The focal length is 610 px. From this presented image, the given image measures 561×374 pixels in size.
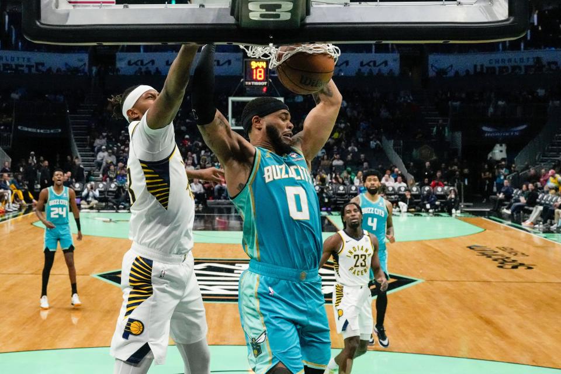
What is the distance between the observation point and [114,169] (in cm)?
2209

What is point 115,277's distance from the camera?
9.72 metres

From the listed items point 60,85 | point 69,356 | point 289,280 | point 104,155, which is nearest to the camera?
point 289,280

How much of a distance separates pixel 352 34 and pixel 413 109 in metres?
28.3

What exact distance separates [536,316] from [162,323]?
5.81 m

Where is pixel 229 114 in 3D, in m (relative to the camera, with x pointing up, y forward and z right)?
(2.28, 19.39, -1.60)

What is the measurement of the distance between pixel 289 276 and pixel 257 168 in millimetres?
609

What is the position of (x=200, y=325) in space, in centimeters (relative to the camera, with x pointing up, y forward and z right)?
(-88, 387, -51)

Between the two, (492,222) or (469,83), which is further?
(469,83)

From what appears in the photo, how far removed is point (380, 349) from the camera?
645 cm

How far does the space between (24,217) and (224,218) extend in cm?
577

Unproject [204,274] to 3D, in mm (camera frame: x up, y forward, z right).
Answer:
(-1392, 9789, -1206)

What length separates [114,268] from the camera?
10430 millimetres

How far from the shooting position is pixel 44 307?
7691 mm

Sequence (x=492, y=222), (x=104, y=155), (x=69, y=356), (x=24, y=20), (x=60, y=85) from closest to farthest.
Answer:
(x=24, y=20), (x=69, y=356), (x=492, y=222), (x=104, y=155), (x=60, y=85)

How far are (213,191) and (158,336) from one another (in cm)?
1906

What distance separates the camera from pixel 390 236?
7.46 m

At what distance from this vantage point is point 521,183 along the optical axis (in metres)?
24.0

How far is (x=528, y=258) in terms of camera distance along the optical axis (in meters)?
12.0

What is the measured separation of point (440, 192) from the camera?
2097cm

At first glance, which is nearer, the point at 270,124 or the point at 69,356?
the point at 270,124

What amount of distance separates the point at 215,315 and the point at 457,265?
551 centimetres

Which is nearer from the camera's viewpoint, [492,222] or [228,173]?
[228,173]
